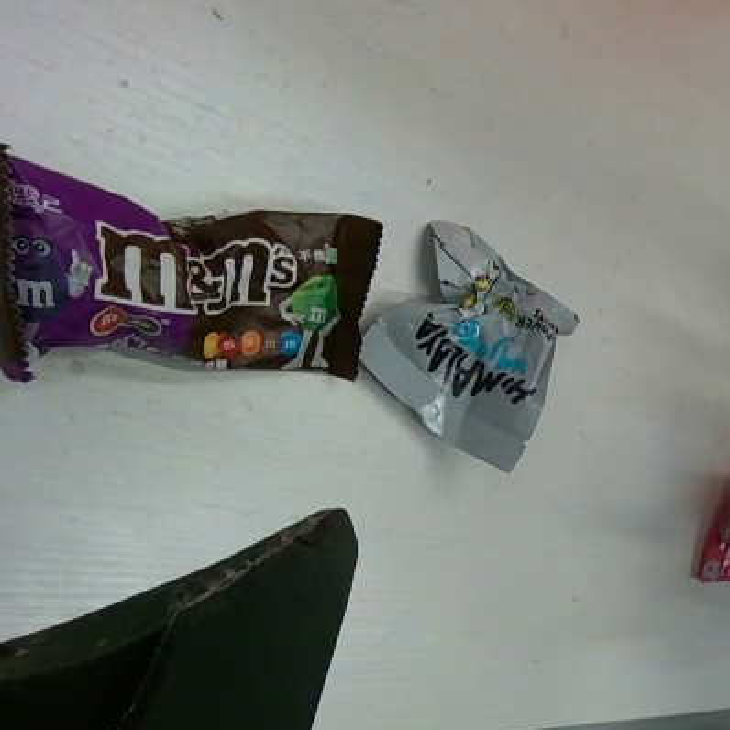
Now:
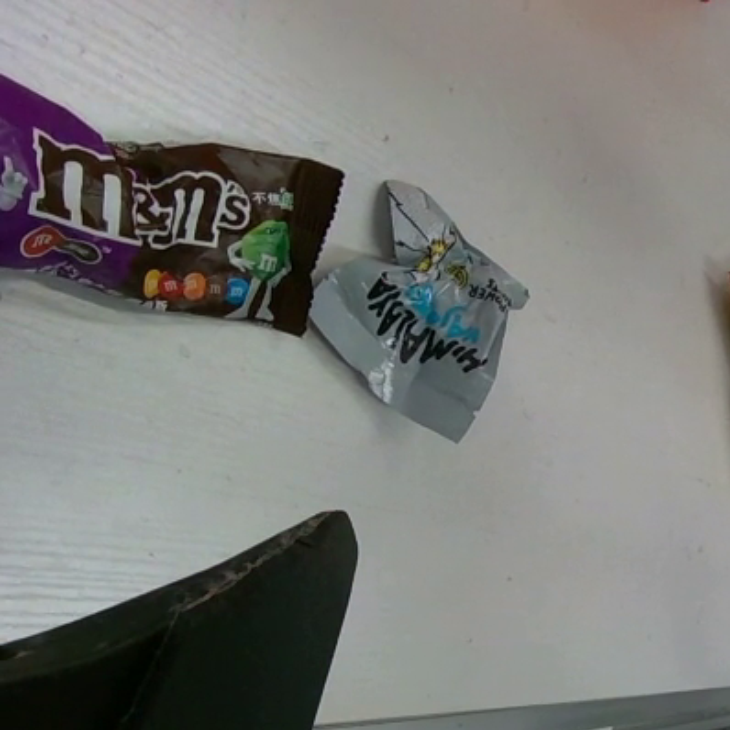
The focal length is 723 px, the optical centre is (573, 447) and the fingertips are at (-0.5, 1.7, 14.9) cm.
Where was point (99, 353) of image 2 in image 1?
[171, 411]
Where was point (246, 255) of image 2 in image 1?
[297, 310]
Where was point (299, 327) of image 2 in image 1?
[352, 372]
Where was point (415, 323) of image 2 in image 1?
[465, 358]
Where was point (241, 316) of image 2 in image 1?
[296, 366]
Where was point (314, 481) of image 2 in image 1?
[375, 515]
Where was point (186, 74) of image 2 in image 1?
[235, 146]
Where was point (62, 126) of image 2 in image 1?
[122, 215]
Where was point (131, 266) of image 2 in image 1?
[190, 333]
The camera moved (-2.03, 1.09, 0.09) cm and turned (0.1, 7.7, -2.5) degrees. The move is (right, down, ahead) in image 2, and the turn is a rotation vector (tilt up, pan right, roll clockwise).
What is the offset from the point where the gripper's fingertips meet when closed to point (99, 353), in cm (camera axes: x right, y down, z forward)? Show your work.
In image 1: (171, 411)
Lens distortion: small
Corrected for the turn = (171, 411) rotated by (-0.1, -7.7, 2.5) degrees = (35, 388)
Parallax in x = 35 - 99 = -64 px
Pixels from centre = 35 - 573 = -538 px
Depth = (focal length × move right - pixels from centre × move ahead) / parallax = (723 × (-2.03) - (-538) × 0.09) / (-64) = (-1467.69 - (-48.42)) / (-64) = -1419.27 / (-64) = 22.2 cm
Right of the camera = (x - centre x) × depth / focal length = (99 - 573) × 22.2 / 723 = -14.6 cm
Down from the camera = (y - centre y) × depth / focal length = (353 - 447) × 22.2 / 723 = -2.9 cm
Offset = (right, down, depth) - fingertips = (-14.6, -2.9, 22.2) - (-0.5, 1.7, 14.9) = (-14.1, -4.6, 7.3) cm
Would the fingertips close on that exact spot? no
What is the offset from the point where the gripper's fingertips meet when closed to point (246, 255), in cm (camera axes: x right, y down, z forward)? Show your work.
In image 1: (297, 310)
Lens distortion: small
Corrected for the turn = (297, 310) rotated by (-0.1, -7.7, 2.5) degrees = (186, 288)
Parallax in x = 186 - 246 = -60 px
Pixels from centre = 186 - 573 = -387 px
Depth = (focal length × move right - pixels from centre × move ahead) / parallax = (723 × (-2.03) - (-387) × 0.09) / (-60) = (-1467.69 - (-34.83)) / (-60) = -1432.86 / (-60) = 23.9 cm
Right of the camera = (x - centre x) × depth / focal length = (246 - 573) × 23.9 / 723 = -10.8 cm
Down from the camera = (y - centre y) × depth / focal length = (255 - 447) × 23.9 / 723 = -6.3 cm
Offset = (right, down, depth) - fingertips = (-10.8, -6.3, 23.9) - (-0.5, 1.7, 14.9) = (-10.3, -8.0, 9.0) cm
Would the fingertips close on that exact spot? no
